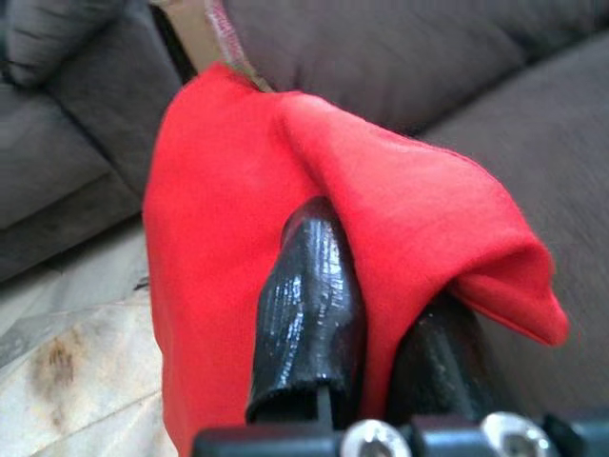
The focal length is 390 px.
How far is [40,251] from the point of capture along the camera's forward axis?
899mm

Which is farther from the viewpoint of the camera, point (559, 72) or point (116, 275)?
point (116, 275)

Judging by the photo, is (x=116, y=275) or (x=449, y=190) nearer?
(x=449, y=190)

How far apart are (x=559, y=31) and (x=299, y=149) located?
0.238 metres

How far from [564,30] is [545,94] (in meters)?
0.063

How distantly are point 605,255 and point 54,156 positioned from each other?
899 mm

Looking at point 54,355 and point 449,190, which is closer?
point 449,190

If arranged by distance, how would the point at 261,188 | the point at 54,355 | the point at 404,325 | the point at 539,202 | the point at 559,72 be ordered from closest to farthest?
the point at 404,325, the point at 261,188, the point at 539,202, the point at 559,72, the point at 54,355

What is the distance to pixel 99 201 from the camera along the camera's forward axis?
86.9cm

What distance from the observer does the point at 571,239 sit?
155mm

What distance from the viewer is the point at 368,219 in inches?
2.46

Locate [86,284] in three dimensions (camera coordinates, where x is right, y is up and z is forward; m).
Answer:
(-0.523, -0.145, 0.929)

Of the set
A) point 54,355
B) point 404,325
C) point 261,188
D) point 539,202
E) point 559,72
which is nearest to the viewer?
point 404,325

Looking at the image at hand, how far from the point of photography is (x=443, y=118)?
0.801 ft

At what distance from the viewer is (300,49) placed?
235 mm

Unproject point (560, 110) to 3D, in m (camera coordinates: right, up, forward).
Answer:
(0.134, 0.059, 0.200)

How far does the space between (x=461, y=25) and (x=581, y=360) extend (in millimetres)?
191

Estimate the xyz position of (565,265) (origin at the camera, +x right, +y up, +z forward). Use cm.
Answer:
(10.4, -1.6, 15.2)

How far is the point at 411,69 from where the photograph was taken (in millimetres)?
233

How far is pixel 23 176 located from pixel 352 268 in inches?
36.49

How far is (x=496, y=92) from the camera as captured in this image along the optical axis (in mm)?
235

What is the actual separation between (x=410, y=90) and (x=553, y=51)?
94mm

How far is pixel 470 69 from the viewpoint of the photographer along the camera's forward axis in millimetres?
239
